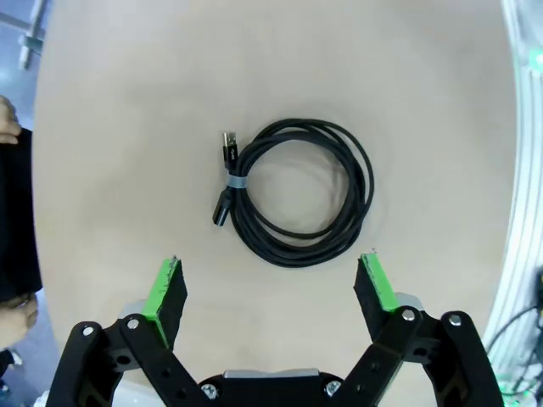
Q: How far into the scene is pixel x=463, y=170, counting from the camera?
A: Approximately 27.7 centimetres.
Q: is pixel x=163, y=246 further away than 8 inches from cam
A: Yes.
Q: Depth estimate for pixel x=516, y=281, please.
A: Approximately 42.7 centimetres.
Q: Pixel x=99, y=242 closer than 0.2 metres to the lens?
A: No.
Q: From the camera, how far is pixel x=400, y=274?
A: Approximately 29.9 centimetres.
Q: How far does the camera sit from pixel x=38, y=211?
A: Approximately 32.8 centimetres.
